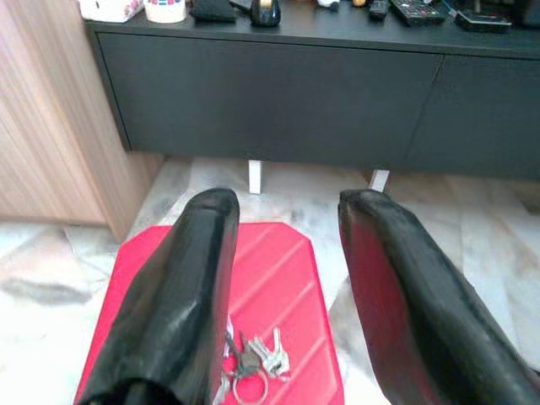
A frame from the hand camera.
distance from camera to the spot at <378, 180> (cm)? 107.9
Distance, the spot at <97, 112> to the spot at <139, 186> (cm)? 30.8
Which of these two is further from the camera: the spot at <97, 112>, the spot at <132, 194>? spot at <132, 194>
